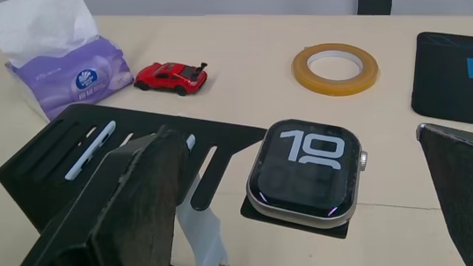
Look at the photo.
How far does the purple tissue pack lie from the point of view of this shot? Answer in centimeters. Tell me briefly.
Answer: Around 42 centimeters.
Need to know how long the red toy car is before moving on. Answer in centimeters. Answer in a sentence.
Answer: It's 10 centimeters long.
